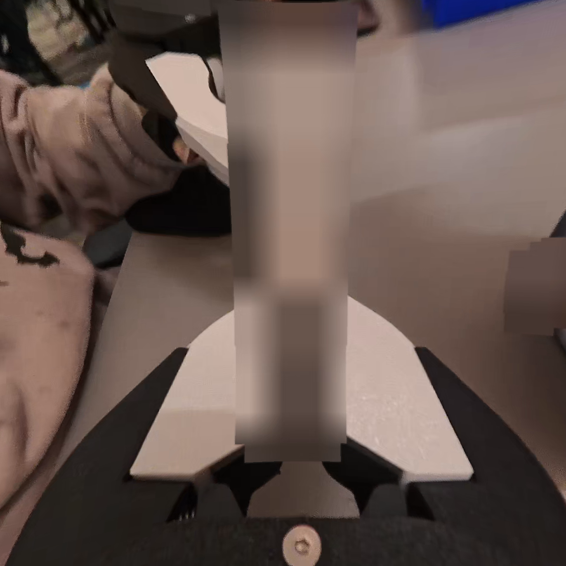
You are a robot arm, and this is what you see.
Could you tell me how far apart point (57, 152) and point (364, 186) really are, in centimeters? Tell me briefly.

Straight line: 30.4 cm.

In this picture, how far from the camera is point (169, 447), in centimeters? Tell me briefly.

6.6 cm.

how far apart point (448, 330) and point (118, 555)
[centimeters] Tell me briefly.

Best guess: 23.3 cm.

In this picture, how far from the camera is point (204, 121), in centimeters? Tell me briefly.

Estimated at 17.2 cm.

Which object lies further away from the lens, point (364, 186) or point (118, 555)? Answer in a sentence.

Point (364, 186) is more distant.

Compute the depth of point (57, 152) in camera coordinates. [centimeters] Answer in a sentence.

I'd estimate 35.5 cm.

What is the depth value of point (464, 33), in centimeters? Tell me briefly.

Maybe 43.8 cm.

